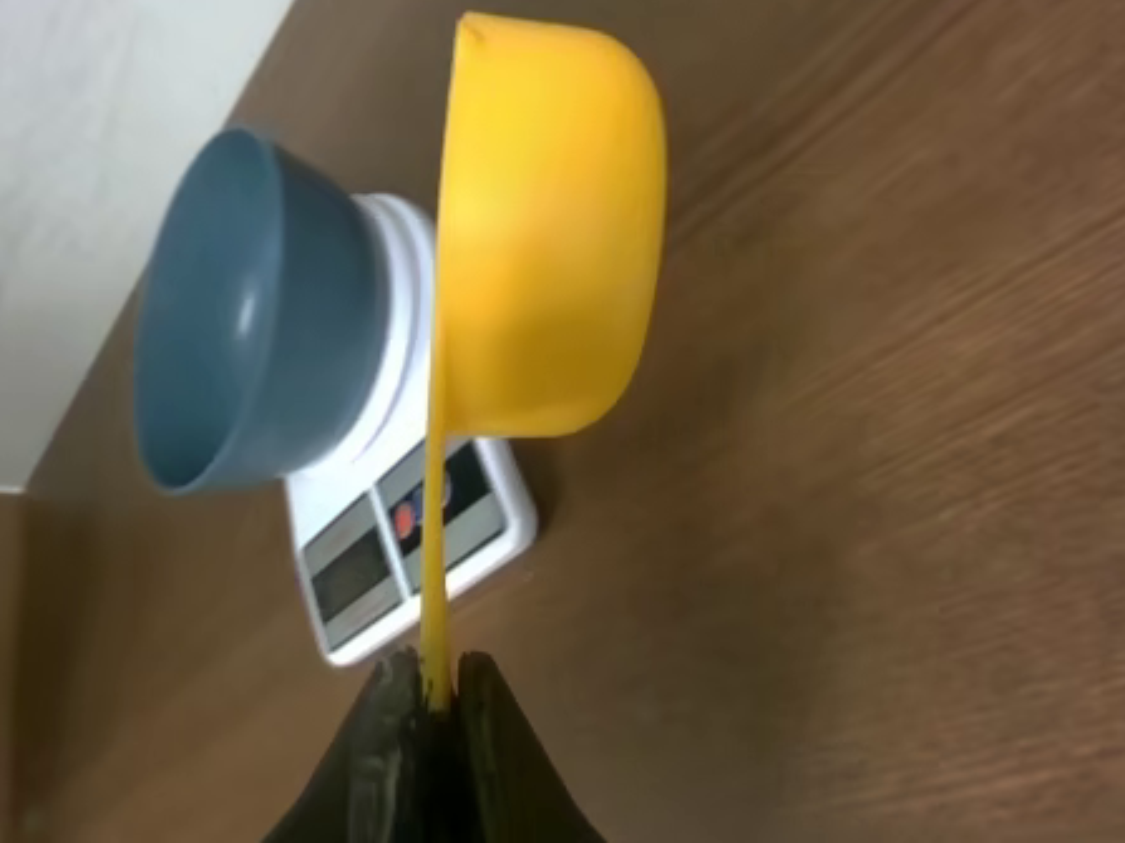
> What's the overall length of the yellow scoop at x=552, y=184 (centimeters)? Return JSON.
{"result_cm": 5.6}
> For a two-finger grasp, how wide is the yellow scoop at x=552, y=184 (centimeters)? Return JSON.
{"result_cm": 2.9}
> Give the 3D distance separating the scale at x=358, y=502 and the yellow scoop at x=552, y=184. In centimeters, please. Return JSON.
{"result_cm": 30.3}
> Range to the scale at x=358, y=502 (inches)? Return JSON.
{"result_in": 15.3}
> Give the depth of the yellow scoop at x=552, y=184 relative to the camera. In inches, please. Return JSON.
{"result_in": 4.0}
